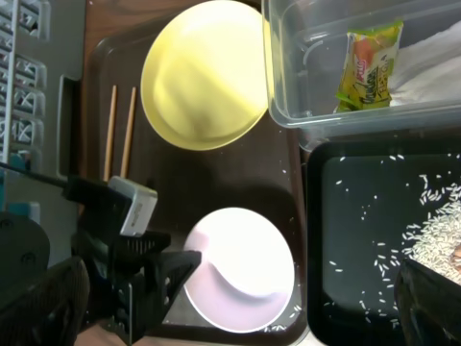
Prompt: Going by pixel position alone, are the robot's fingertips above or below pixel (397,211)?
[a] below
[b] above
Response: [a] below

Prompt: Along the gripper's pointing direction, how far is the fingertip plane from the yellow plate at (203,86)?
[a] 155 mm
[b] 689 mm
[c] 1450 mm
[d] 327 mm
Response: [d] 327 mm

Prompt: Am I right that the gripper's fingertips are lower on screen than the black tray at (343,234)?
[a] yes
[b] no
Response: [a] yes

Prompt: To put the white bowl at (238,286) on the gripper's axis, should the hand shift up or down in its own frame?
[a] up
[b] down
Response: [b] down

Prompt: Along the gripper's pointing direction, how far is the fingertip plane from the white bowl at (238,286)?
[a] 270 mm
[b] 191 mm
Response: [b] 191 mm

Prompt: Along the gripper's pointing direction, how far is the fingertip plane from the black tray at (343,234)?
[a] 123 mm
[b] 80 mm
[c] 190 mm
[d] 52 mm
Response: [c] 190 mm

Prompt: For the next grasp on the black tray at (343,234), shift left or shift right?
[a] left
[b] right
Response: [b] right

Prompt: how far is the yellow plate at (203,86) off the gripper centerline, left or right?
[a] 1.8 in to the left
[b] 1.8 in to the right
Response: [a] 1.8 in to the left

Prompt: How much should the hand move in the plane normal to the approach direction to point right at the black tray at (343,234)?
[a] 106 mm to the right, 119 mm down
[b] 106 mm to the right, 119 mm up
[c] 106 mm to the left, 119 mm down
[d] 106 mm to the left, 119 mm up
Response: [a] 106 mm to the right, 119 mm down

